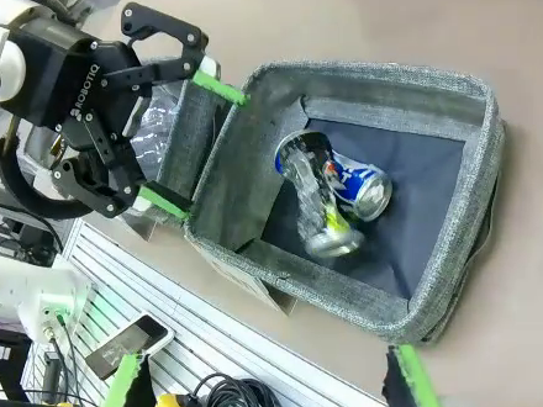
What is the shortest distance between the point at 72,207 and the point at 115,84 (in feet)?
0.381

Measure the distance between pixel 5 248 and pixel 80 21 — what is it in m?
2.773

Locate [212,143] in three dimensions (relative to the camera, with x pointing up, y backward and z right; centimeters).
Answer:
(8.0, -58.5, -7.8)

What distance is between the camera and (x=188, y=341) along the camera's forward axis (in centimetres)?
73.3

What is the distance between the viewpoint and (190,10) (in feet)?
2.750

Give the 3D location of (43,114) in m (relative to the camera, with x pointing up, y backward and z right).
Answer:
(0.061, -0.266, -0.151)

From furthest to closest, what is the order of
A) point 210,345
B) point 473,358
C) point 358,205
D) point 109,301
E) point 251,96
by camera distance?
1. point 109,301
2. point 210,345
3. point 251,96
4. point 358,205
5. point 473,358

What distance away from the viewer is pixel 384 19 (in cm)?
52.4

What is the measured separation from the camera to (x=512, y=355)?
321mm

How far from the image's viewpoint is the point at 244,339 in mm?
662

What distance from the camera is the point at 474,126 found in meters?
0.393

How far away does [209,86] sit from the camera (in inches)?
11.39

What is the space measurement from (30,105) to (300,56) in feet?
1.352

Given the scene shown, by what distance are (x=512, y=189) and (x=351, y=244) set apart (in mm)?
162

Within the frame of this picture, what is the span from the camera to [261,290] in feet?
1.567

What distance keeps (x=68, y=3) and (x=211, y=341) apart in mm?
5048

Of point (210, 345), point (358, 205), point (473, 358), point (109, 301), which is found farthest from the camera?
point (109, 301)

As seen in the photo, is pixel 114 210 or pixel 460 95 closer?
pixel 114 210

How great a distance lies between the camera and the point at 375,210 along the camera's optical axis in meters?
0.422

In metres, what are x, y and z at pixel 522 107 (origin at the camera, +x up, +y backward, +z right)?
(0.097, -0.383, 0.246)

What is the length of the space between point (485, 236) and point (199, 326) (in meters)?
0.514

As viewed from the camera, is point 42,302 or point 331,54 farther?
point 42,302

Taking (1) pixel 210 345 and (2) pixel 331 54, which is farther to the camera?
(1) pixel 210 345
